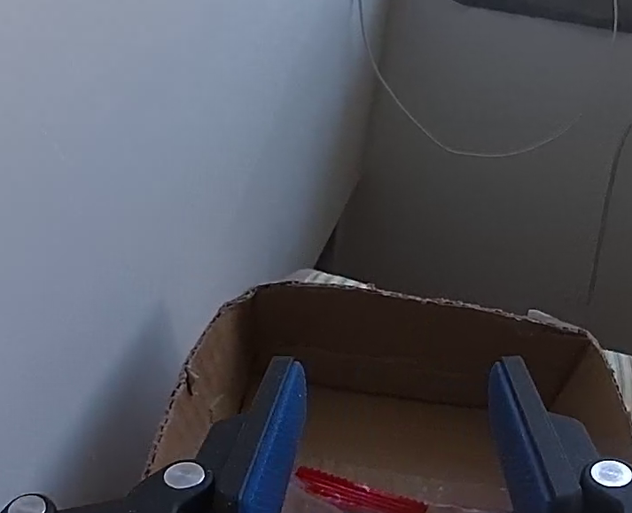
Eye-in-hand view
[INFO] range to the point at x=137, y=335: 21.8 cm
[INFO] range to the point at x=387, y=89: 59.7 cm
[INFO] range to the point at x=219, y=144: 25.2 cm
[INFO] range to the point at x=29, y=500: 7.5 cm
